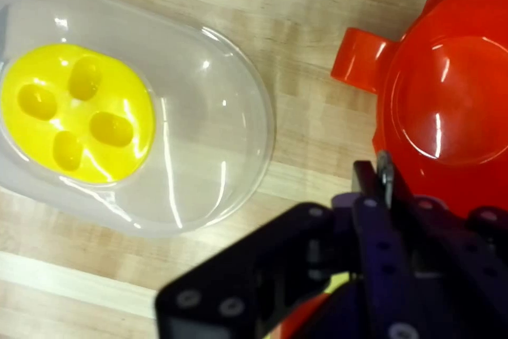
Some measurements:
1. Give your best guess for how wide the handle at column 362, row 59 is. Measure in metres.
0.028 m
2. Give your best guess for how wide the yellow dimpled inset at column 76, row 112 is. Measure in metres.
0.106 m
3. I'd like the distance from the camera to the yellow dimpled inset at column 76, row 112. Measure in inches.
9.8 in
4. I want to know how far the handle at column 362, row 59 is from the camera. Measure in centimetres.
20.9 cm
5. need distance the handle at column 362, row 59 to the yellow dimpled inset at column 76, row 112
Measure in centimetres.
18.5 cm
